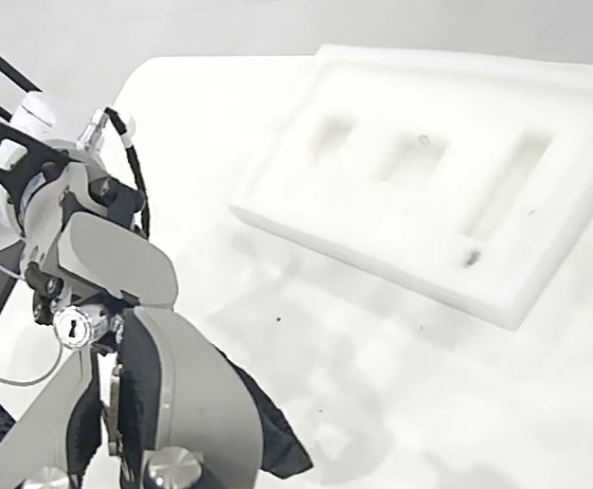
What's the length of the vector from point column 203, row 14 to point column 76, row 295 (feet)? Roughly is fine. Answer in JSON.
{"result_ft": 6}
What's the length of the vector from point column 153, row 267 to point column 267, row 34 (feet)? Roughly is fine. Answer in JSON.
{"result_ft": 5}
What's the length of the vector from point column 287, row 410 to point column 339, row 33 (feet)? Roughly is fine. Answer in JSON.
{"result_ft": 4}
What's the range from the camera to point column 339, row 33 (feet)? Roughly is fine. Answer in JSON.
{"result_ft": 5}
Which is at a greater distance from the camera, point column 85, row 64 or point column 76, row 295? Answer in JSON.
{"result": "point column 85, row 64"}
